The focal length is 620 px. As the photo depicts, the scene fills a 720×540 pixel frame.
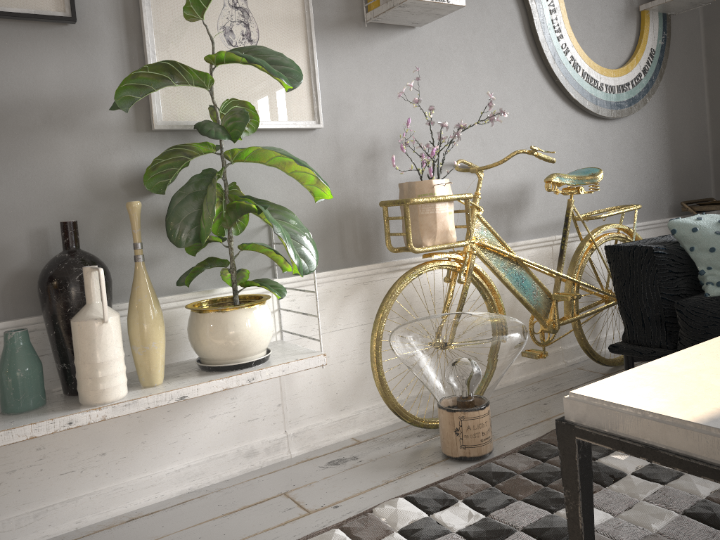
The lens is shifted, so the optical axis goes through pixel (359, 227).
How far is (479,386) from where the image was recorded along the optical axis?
1.85 metres

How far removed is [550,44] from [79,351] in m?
2.30

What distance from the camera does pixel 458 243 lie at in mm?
2185

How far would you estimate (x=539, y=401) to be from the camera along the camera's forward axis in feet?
7.87

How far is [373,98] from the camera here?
2305 mm

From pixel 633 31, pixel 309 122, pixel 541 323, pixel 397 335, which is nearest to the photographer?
pixel 397 335

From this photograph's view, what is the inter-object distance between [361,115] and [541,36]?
3.40 feet

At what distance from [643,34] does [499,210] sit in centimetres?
137

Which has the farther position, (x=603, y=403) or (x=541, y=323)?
(x=541, y=323)

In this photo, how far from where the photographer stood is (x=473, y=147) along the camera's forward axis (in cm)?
258

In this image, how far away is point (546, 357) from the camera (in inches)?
109

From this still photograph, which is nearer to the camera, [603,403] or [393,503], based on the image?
[603,403]

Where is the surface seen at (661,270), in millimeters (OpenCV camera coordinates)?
(1061, 151, 2190)

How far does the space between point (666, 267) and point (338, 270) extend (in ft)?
3.78

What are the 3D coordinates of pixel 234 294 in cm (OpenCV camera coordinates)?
(-36, 19, 178)

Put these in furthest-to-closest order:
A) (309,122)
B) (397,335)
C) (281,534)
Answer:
(309,122) > (397,335) > (281,534)

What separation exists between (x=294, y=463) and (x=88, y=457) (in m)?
0.63

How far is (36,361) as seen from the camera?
60.0 inches

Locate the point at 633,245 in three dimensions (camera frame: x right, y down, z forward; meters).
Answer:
(1.00, 0.06, 2.27)

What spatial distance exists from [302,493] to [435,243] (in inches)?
35.5

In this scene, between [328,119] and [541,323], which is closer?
[328,119]

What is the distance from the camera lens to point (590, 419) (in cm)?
90

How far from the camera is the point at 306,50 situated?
2131mm
